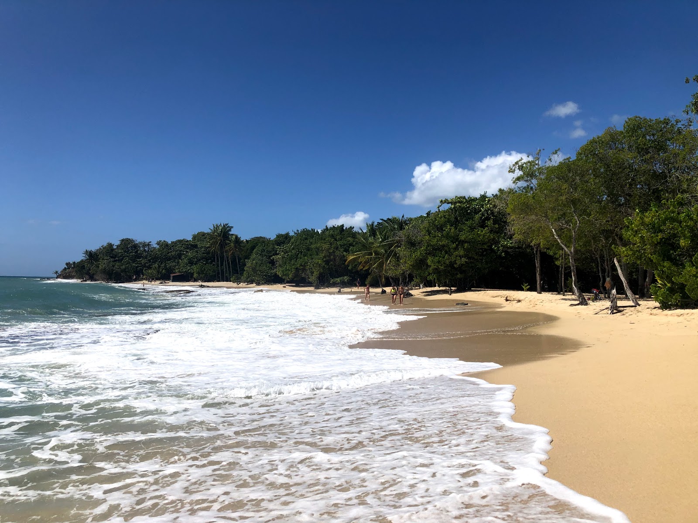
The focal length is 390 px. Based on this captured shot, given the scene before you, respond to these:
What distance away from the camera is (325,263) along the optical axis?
5716 centimetres

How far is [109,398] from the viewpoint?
6406mm

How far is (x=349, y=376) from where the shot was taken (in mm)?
7484

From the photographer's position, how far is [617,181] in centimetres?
1936

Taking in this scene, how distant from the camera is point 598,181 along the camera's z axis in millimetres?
19250

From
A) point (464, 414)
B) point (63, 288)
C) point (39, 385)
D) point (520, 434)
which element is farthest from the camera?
point (63, 288)

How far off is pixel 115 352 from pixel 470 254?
2676 centimetres

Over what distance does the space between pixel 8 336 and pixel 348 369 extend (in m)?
13.6

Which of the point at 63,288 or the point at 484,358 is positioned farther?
the point at 63,288

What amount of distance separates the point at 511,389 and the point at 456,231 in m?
28.1

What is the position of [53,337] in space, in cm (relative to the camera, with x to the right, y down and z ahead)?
(-1038, 266, 1366)

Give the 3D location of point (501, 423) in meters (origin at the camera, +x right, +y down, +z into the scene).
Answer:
(1.80, 1.92, 4.60)

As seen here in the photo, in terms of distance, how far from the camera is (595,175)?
19.5 metres

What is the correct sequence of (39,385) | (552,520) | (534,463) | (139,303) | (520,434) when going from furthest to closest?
(139,303) > (39,385) > (520,434) > (534,463) > (552,520)

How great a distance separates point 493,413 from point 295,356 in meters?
5.69

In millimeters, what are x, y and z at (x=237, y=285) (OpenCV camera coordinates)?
(-20720, 4437, 72562)

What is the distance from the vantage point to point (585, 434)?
4.06 metres

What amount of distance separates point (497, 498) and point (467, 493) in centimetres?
23

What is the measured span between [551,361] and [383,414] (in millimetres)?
4413

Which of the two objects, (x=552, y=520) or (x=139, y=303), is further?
(x=139, y=303)

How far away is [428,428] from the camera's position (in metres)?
4.58

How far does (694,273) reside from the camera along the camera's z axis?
1255cm

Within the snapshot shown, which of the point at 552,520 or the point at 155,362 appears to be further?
the point at 155,362
